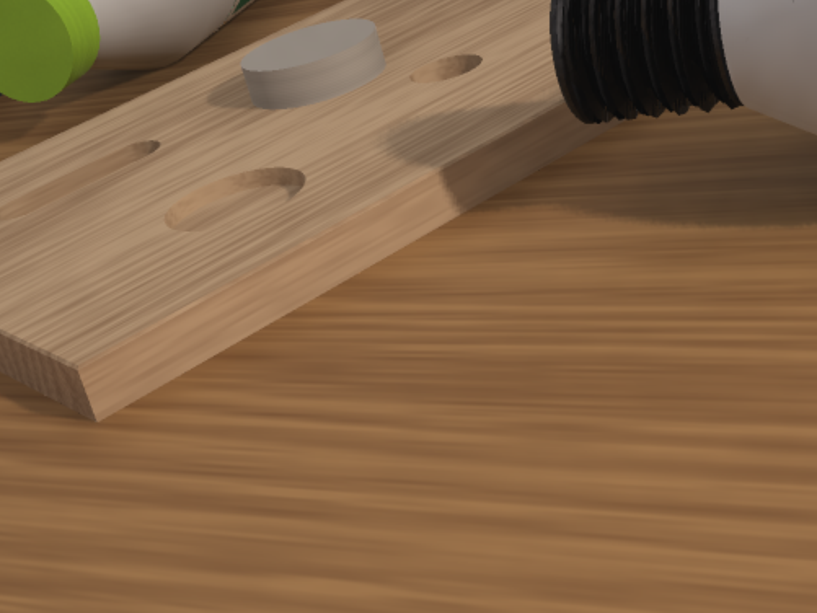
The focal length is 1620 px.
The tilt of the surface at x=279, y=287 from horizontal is 90°.
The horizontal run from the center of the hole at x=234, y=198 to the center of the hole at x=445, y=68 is 6 centimetres.
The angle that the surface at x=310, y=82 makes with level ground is 90°.
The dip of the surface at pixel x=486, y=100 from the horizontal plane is 0°.
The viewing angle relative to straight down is 66°.
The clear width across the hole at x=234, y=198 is 3 centimetres.
